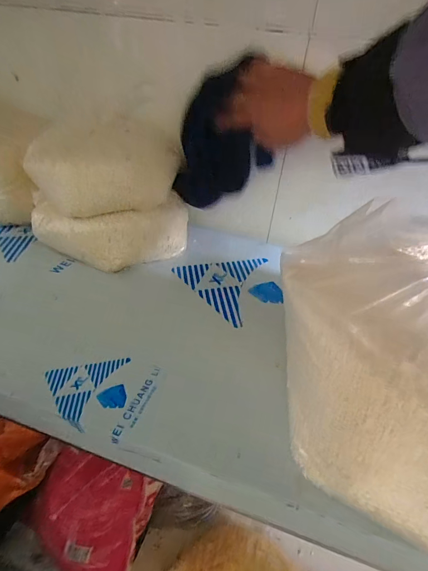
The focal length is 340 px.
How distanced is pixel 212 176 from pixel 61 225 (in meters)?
0.227

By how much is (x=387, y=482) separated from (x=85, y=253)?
1.215ft

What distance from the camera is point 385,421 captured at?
0.183m

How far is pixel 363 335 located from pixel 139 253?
11.74 inches

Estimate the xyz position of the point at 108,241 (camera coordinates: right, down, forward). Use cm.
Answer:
(-12.7, -5.3, 41.1)

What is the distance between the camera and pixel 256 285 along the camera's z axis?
17.06 inches

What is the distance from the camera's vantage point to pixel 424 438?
17.3 cm

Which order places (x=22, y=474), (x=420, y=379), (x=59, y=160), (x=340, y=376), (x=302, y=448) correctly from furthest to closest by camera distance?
(x=22, y=474) > (x=59, y=160) > (x=302, y=448) > (x=340, y=376) > (x=420, y=379)

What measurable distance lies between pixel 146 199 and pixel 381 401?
33.7cm

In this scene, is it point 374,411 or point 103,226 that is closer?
point 374,411

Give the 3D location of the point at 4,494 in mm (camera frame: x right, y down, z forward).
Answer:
(-307, 307, 500)

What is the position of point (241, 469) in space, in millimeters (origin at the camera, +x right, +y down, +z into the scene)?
(19, 127, 236)

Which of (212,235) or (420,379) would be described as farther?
(212,235)

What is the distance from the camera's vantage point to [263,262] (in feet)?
1.600

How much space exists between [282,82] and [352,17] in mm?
337

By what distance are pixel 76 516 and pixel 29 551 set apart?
0.183 meters

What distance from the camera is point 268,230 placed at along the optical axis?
54.2 centimetres

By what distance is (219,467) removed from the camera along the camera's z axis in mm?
235

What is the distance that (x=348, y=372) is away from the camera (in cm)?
20.0

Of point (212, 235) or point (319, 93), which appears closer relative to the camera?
point (319, 93)

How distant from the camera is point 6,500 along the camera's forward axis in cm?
49.8

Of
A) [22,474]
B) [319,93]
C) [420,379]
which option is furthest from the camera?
[22,474]

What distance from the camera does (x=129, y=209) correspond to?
1.347 ft
